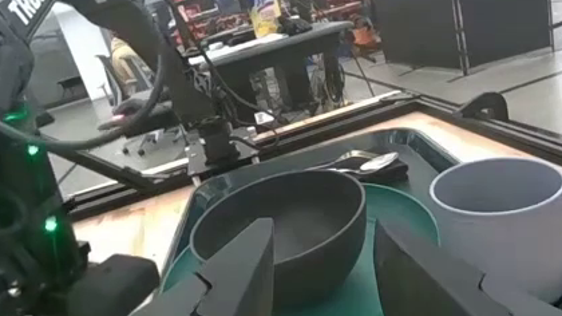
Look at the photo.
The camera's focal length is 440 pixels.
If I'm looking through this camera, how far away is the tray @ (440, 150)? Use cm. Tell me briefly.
Close to 55.7 cm.

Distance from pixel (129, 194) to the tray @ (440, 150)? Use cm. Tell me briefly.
I'd say 51.3 cm.

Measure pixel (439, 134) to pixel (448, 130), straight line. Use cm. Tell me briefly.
They're about 1.6 cm apart.

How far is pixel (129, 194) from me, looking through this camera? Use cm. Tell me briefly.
The depth is 75.1 cm.

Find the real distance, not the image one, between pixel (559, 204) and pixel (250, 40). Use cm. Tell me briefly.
Roughly 132.0 cm in a straight line.

